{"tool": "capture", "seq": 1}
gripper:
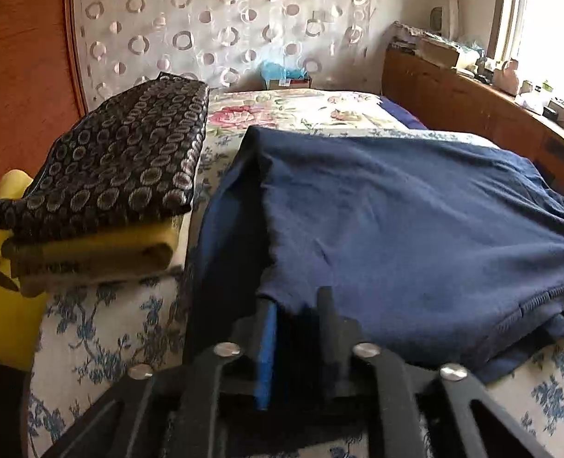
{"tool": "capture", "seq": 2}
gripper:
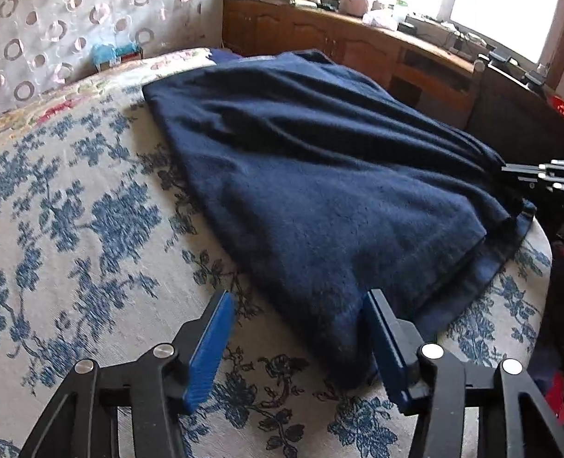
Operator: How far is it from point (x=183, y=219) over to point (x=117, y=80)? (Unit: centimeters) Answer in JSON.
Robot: {"answer_cm": 117.1}
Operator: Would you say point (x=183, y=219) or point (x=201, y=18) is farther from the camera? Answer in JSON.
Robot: {"answer": "point (x=201, y=18)"}
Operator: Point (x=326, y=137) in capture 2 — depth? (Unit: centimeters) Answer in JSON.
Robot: {"answer_cm": 21.1}
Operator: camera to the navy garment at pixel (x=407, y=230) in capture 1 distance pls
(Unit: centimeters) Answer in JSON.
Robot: {"answer_cm": 22.1}
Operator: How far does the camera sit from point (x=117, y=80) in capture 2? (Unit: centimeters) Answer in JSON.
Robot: {"answer_cm": 94.0}
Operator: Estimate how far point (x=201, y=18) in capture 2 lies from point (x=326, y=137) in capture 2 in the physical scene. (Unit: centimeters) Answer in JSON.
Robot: {"answer_cm": 208.4}
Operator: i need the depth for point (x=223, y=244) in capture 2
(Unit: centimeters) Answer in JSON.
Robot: {"answer_cm": 16.1}
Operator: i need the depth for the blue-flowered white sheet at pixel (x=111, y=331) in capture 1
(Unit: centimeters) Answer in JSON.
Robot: {"answer_cm": 16.2}
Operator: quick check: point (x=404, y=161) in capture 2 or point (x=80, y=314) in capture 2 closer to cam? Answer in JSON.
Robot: {"answer": "point (x=80, y=314) in capture 2"}
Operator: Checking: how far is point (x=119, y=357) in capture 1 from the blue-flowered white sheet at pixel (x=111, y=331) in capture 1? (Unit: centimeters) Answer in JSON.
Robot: {"answer_cm": 2.1}
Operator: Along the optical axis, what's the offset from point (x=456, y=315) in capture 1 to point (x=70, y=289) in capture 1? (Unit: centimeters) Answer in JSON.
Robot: {"answer_cm": 3.0}
